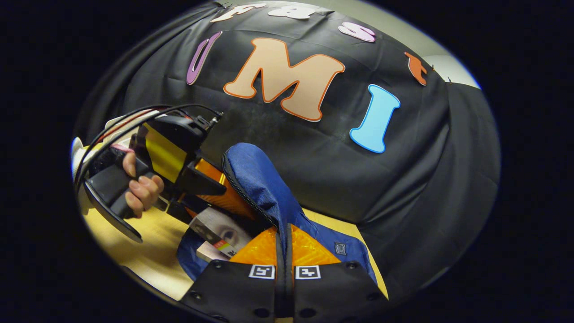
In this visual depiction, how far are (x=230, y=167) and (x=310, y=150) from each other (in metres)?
0.408

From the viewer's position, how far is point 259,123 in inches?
19.49

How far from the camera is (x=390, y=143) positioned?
0.459m

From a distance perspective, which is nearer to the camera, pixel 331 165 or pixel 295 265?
pixel 295 265

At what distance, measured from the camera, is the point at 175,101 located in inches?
17.85

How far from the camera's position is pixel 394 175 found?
491mm

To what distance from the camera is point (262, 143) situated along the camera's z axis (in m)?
0.520

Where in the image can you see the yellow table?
(143, 251)

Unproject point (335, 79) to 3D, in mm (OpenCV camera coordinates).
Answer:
(172, -350, 410)

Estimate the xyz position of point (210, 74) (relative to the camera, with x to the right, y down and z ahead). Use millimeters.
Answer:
(-330, -443, 429)

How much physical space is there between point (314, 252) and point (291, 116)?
472mm

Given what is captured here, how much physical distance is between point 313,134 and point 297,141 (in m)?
0.065

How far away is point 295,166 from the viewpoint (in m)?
0.532

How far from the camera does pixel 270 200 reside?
128 mm

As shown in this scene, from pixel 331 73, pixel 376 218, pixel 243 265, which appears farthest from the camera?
pixel 376 218

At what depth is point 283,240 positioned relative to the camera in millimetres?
101

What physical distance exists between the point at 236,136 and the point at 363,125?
484mm

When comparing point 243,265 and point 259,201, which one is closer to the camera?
point 243,265
